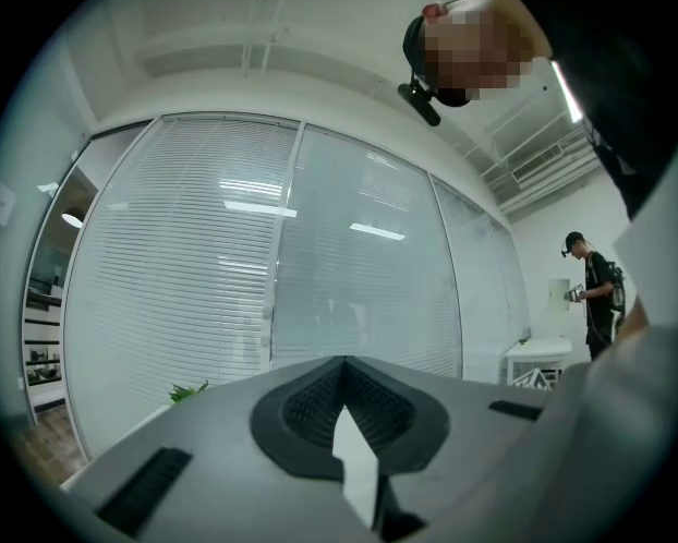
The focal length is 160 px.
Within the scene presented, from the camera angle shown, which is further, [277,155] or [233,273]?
[277,155]

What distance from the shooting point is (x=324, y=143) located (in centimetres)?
88.3

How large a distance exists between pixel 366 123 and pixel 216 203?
137.7cm

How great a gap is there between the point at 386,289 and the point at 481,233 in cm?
151.4

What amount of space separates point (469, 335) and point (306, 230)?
1.23m

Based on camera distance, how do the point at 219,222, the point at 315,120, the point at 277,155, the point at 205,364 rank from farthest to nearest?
the point at 315,120
the point at 277,155
the point at 219,222
the point at 205,364

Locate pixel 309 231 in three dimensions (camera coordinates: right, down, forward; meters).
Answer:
(-0.127, -0.169, 0.680)

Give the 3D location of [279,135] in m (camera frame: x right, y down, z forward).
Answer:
(-0.359, -0.814, 0.792)

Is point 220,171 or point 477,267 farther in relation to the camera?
point 477,267

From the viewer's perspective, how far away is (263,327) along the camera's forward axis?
1.690ft

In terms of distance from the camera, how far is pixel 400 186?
1013 millimetres

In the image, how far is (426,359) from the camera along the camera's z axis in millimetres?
722

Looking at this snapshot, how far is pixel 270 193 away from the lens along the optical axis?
2.190 feet

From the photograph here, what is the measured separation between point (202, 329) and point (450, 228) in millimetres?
1594

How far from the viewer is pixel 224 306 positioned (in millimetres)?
492

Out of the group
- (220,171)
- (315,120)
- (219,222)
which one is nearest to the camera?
(219,222)

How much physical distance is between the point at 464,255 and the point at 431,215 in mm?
441

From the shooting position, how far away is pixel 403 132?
4.432 ft

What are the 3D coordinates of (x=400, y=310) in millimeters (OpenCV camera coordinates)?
(291, 184, 739)

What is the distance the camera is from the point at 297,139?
2.656 feet

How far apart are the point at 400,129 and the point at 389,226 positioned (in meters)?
1.40

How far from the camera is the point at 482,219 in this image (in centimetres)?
151.6

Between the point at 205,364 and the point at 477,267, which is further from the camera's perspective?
the point at 477,267
